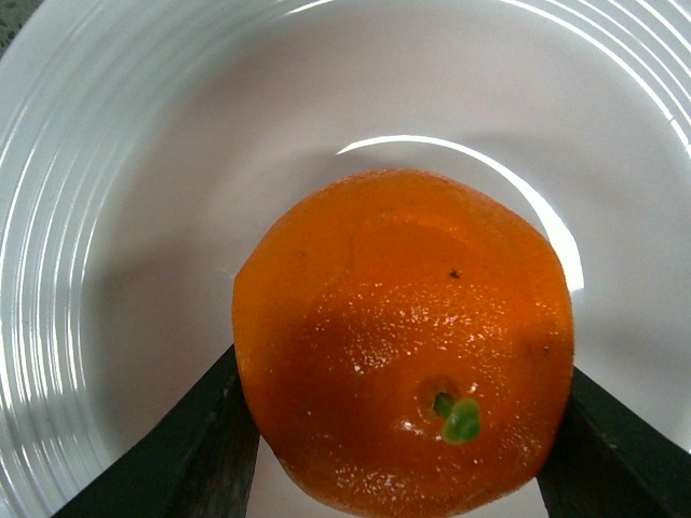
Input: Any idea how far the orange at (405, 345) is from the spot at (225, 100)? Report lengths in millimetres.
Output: approx 74 millimeters
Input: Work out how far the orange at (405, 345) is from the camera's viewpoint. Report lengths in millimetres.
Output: About 67 millimeters from the camera.
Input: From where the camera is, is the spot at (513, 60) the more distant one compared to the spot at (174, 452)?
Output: Yep.
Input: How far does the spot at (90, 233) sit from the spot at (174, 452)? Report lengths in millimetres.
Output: 58 millimeters or so.
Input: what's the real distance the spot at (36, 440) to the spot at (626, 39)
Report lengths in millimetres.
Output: Straight line: 167 millimeters.
